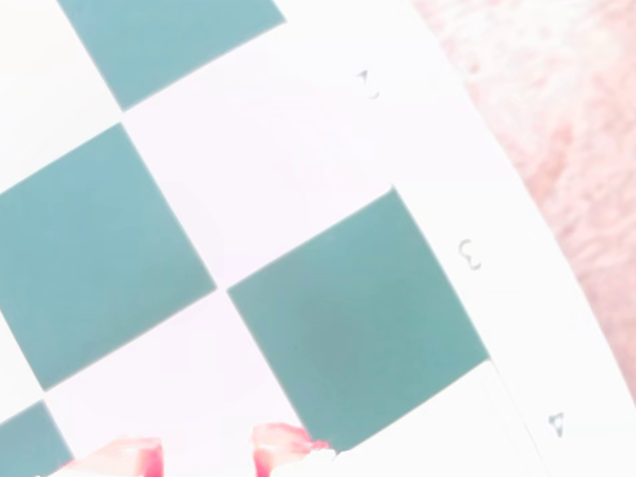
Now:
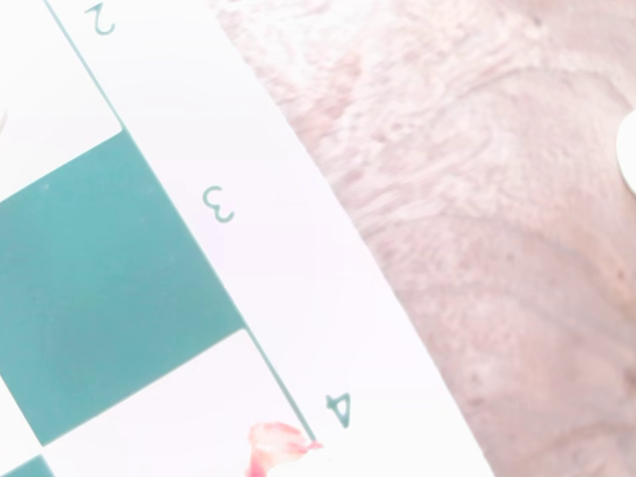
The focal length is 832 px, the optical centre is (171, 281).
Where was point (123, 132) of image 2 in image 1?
[393, 190]
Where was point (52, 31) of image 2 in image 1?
[323, 94]
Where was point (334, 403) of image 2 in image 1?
[553, 419]
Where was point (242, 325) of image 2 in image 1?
[487, 357]
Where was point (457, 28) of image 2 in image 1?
out of view
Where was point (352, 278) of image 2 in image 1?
[569, 316]
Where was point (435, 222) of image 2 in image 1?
[627, 268]
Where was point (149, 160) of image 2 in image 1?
[415, 215]
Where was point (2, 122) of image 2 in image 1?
[285, 177]
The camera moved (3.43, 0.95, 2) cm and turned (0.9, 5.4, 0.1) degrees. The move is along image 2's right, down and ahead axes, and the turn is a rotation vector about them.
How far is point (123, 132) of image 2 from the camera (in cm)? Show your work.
Same point in image 1: (393, 190)
Lens distortion: too large to triangulate
Estimated depth ≈ 13.1 cm
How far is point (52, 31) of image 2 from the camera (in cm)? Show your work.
Same point in image 1: (323, 94)
Lens distortion: too large to triangulate
Estimated depth ≈ 13.3 cm
